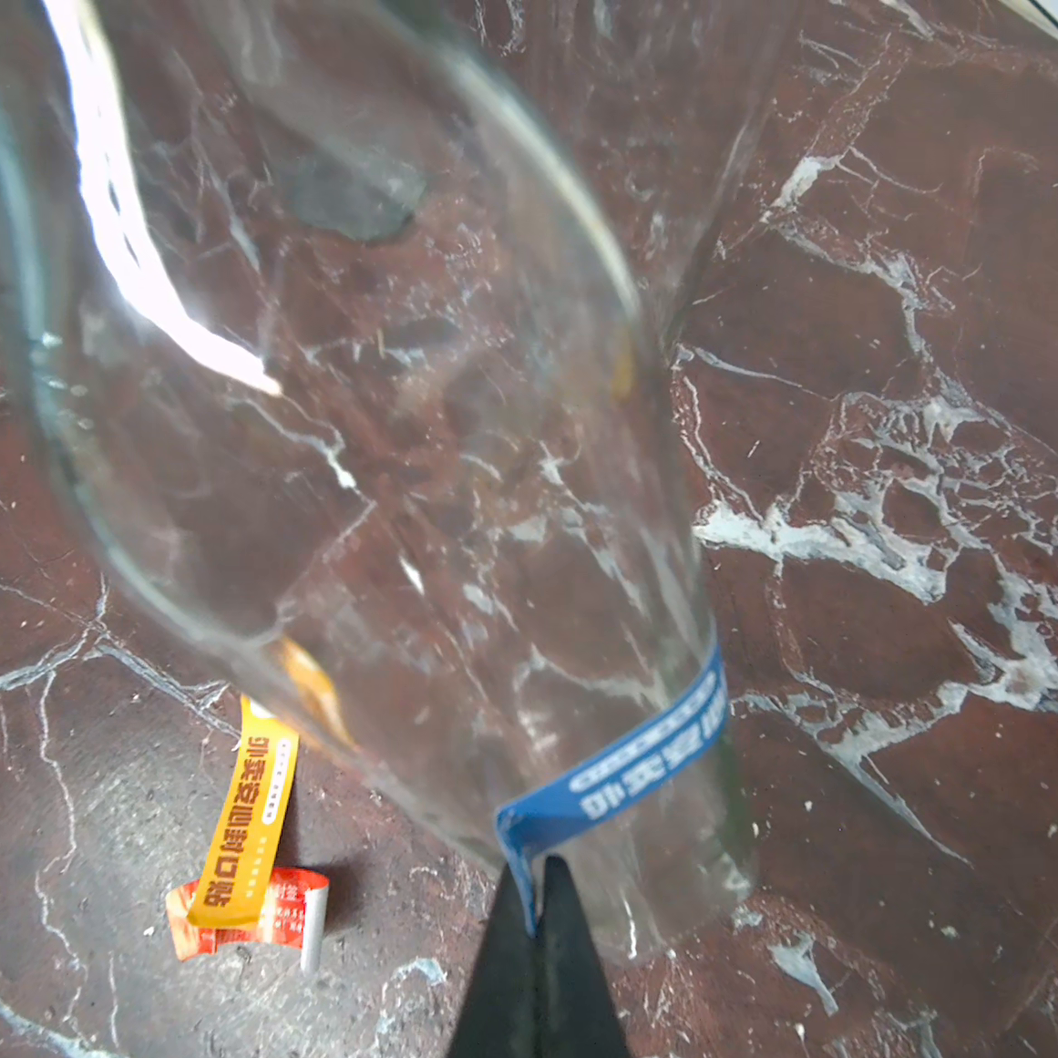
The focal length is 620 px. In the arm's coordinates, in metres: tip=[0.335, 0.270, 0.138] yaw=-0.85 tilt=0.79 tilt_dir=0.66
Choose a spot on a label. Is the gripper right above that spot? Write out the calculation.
Label: at (245, 840)
Spot straight below the gripper: (512, 818)
Offset right in the picture: about -0.088 m
Offset up in the picture: about -0.006 m
Picture right, in the arm's axes = (cos(yaw), sin(yaw)) = (cos(-0.85), sin(-0.85)) = (0.660, -0.751)
Picture up, in the arm's axes = (-sin(yaw), cos(yaw)) = (0.751, 0.660)
Move = offset right * picture right + offset up * picture up = -0.088 * (0.660, -0.751) + (-0.006) * (0.751, 0.660) = (-0.063, 0.062) m
Goal = tip + move = (0.335, 0.270) + (-0.063, 0.062) = (0.272, 0.332) m
Distance to move = sqrt((-0.063)^2 + 0.062^2) = 0.088 m
Lined up (within 0.02 m)? 0.088 >= 0.02, so no
